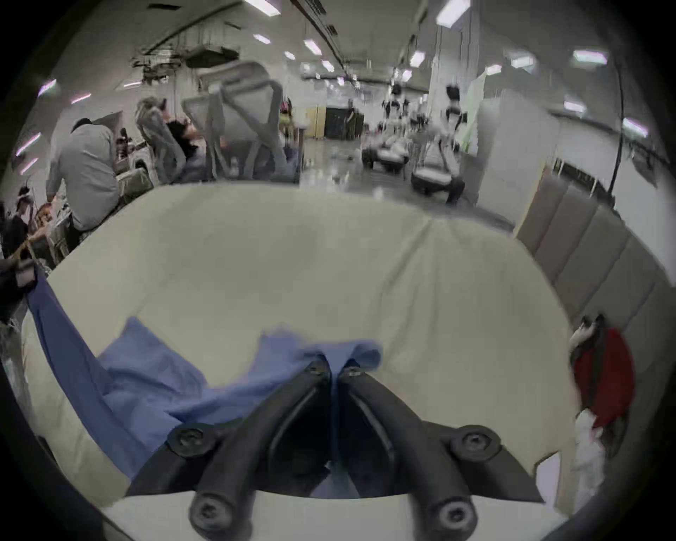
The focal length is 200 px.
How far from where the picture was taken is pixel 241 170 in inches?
34.07

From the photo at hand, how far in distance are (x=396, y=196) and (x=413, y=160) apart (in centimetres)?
142.9

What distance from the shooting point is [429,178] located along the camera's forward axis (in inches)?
84.70

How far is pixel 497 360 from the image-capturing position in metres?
0.26

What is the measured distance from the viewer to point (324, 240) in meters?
0.48

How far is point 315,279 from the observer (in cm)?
37.5

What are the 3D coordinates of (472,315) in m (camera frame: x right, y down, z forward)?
(0.267, 0.089, 0.336)

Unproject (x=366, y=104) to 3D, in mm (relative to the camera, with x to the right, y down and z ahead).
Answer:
(920, -5353, 4945)

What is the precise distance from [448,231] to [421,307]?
14.88 inches

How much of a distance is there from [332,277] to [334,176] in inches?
99.60

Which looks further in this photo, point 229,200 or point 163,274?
point 229,200

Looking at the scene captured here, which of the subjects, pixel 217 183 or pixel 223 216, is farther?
pixel 217 183

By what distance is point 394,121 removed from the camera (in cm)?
244.3

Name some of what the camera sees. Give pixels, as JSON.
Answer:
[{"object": "shirt", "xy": [154, 381]}]

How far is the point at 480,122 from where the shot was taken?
75.83 inches

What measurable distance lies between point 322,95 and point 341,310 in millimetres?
7454

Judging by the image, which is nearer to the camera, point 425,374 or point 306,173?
point 425,374

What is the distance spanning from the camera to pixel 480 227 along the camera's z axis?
665 millimetres
